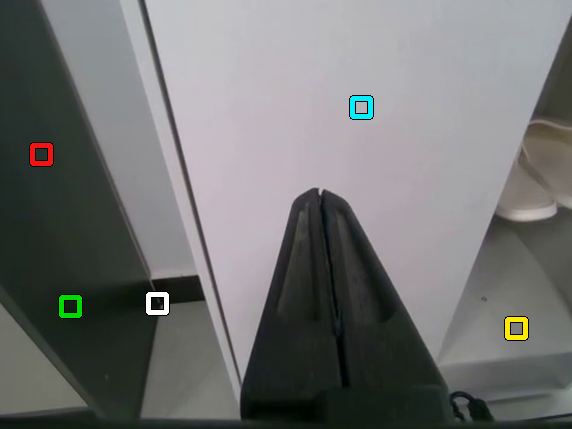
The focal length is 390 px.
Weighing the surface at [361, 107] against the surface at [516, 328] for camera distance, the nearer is the surface at [361, 107].
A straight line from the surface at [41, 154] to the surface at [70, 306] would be 17.2 cm long.
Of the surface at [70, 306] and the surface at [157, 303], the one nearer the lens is the surface at [70, 306].
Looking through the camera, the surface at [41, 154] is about 41.1 cm away.
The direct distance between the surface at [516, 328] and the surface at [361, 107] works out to 44.9 cm.
